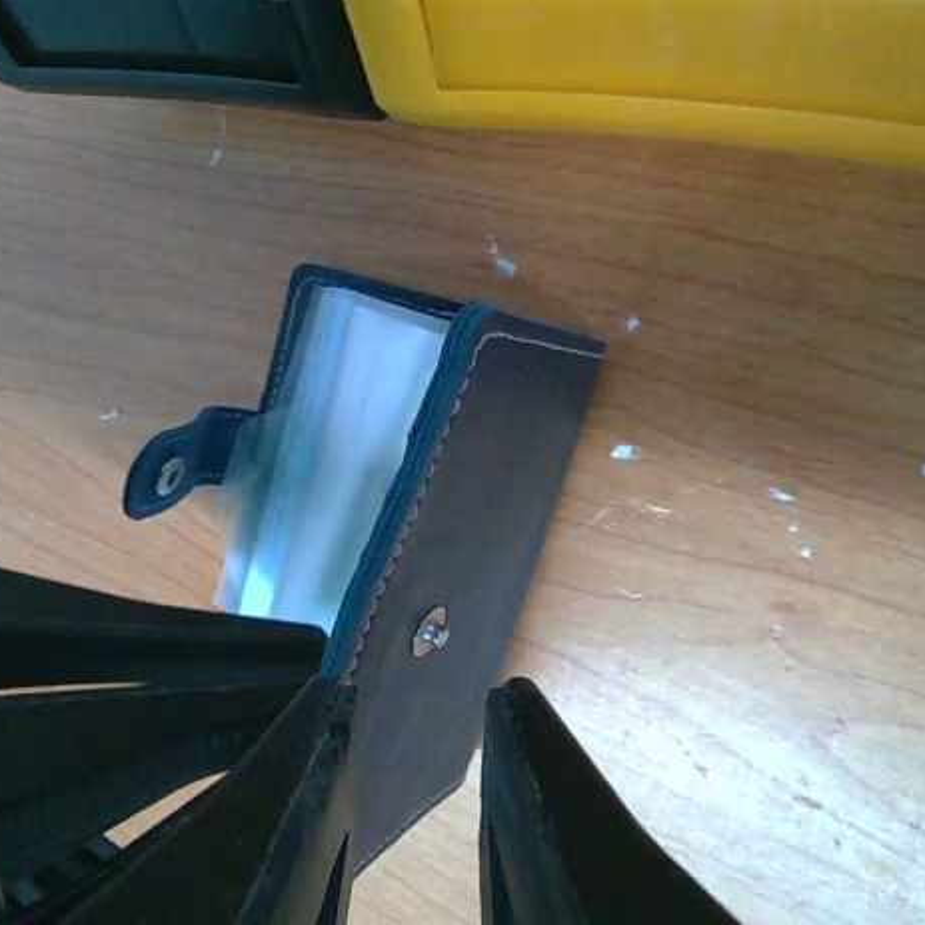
Q: If the tray at pixel x=678, y=58 were slid straight up to the top edge of the photo, would it still be in the right half?
A: yes
Q: Is a leftward sweep from the image centre the one that risks meeting the tray at pixel x=678, y=58?
A: no
